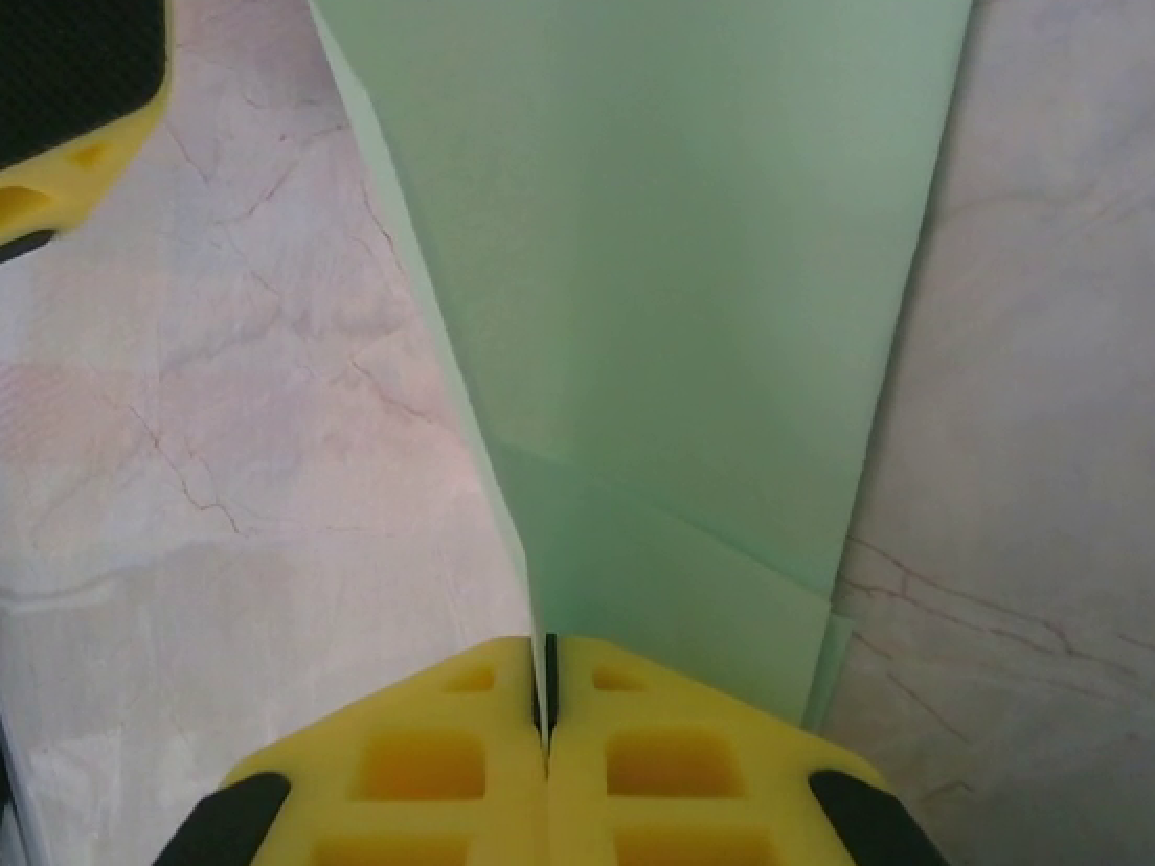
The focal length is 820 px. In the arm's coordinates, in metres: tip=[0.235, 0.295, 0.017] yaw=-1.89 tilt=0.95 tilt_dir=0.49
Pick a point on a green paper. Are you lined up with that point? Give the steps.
Green paper: pixel (658, 88)
Going straight down, the gripper lands at: (598, 670)
Error right in the image ≈ 0.015 m
Error up in the image ≈ 0.067 m
Image right, in the arm's axes = (cos(yaw), sin(yaw)) = (cos(-1.89), sin(-1.89)) = (-0.314, -0.949)
Image up, in the arm's axes = (-sin(yaw), cos(yaw)) = (0.949, -0.314)
Move = error right * image right + error up * image up = 0.015 * (-0.314, -0.949) + 0.067 * (0.949, -0.314) = (0.059, -0.035) m
New position = tip + move = (0.235, 0.295) + (0.059, -0.035) = (0.294, 0.260) m
Distance to move = sqrt(0.059^2 + (-0.035)^2) = 0.069 m
Lined up (within 0.02 m)? 0.069 >= 0.02, so no
